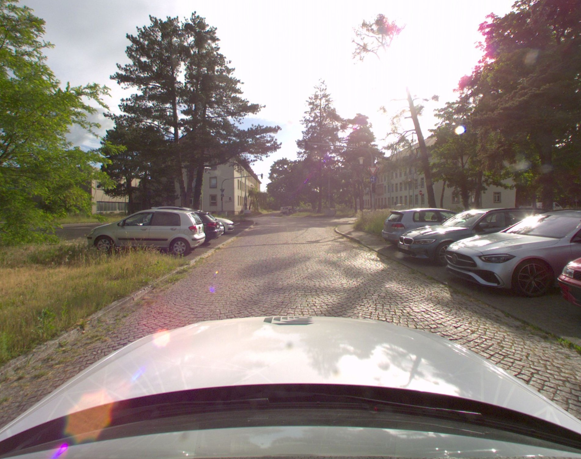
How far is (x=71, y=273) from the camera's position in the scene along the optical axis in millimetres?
6839

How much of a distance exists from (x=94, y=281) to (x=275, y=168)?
6482 cm

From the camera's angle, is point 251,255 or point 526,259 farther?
point 251,255

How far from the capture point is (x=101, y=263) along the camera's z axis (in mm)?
7786

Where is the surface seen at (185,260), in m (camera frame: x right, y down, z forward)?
(-3.05, 0.87, 8.58)

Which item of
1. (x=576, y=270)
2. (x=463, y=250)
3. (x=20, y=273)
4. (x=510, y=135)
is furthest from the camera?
(x=510, y=135)

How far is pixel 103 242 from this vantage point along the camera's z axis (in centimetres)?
959

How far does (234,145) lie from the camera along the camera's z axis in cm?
2632

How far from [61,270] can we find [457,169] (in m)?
36.4

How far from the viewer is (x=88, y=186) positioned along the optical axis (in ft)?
32.0

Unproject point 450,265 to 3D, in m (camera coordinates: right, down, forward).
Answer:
(3.22, 0.69, 6.17)

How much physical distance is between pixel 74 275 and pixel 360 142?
45.7 metres

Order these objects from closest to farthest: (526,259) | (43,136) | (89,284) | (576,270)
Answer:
(576,270)
(526,259)
(89,284)
(43,136)

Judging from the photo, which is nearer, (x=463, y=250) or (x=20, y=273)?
(x=463, y=250)

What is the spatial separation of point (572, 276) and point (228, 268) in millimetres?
6567

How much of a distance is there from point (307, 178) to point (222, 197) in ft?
50.5

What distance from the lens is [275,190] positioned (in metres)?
67.5

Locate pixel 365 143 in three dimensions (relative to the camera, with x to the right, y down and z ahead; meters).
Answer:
(13.10, -14.90, 50.89)

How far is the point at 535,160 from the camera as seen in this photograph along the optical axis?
75.9 feet

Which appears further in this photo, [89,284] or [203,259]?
[203,259]

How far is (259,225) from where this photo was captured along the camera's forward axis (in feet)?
94.2

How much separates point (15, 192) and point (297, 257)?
26.0 ft

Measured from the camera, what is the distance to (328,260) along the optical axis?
342 inches
